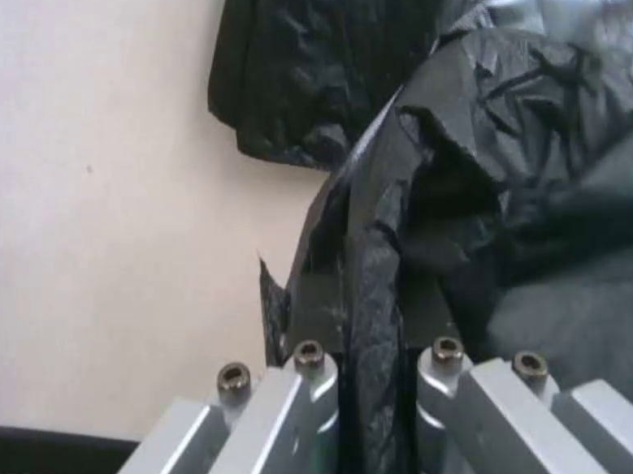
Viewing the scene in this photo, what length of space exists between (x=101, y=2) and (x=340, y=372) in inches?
15.23

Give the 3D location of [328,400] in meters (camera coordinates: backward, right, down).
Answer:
(-0.094, 0.003, 0.029)

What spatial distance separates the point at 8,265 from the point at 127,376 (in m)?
0.17

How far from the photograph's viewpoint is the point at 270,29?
1.205 ft

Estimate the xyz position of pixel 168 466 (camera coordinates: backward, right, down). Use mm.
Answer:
(-77, -28, 33)

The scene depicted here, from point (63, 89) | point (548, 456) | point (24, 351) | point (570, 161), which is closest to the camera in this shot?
point (548, 456)

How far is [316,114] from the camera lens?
41.4 cm

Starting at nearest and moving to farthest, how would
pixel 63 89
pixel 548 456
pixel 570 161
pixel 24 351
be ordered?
pixel 548 456
pixel 570 161
pixel 63 89
pixel 24 351

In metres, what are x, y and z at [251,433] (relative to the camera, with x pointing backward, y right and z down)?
(-0.078, -0.013, 0.029)

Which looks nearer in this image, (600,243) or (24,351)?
(600,243)

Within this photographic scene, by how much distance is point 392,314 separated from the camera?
101 mm

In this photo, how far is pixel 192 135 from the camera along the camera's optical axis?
1.404ft

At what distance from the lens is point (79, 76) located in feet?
1.27

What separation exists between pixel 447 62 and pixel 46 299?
1.616 ft

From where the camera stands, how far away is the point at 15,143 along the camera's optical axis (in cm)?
39.7

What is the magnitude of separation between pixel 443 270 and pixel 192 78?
13.93 inches

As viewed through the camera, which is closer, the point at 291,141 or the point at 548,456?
the point at 548,456

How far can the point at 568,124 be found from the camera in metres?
0.13

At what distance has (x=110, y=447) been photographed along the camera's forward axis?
533mm

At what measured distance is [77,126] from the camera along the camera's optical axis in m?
0.40

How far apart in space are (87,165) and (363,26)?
1.005ft

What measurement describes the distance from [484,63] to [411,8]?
0.31m
